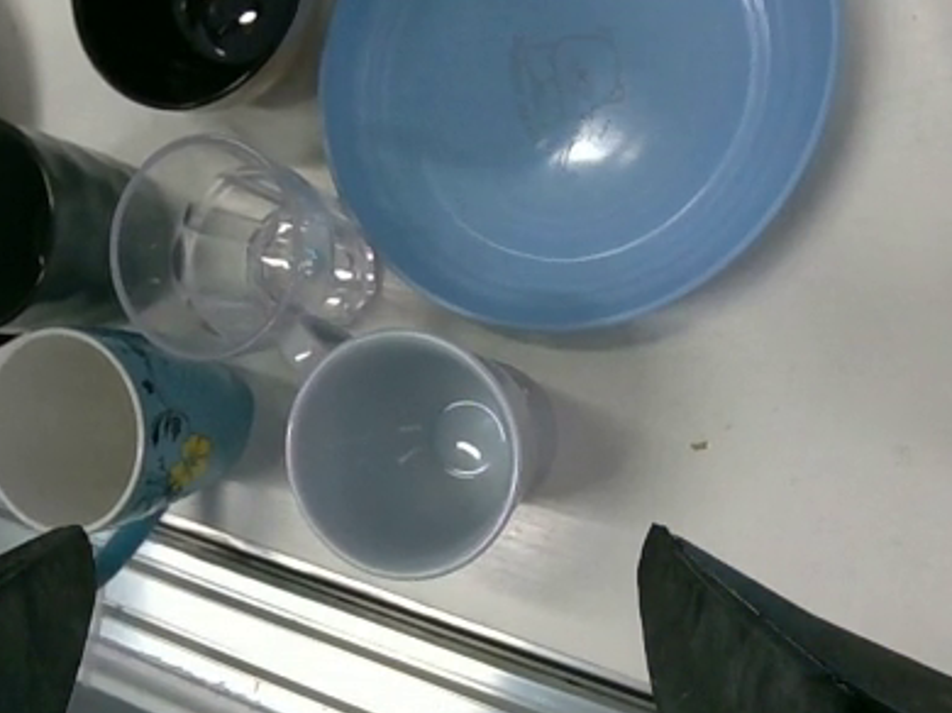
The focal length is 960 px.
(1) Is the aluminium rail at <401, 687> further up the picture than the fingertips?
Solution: no
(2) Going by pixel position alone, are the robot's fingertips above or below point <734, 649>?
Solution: above
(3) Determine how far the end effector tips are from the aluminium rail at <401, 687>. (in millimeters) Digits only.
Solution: 303
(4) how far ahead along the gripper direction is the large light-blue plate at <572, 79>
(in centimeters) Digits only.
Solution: 27.6
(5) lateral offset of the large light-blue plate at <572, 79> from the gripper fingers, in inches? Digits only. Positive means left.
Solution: -2.9
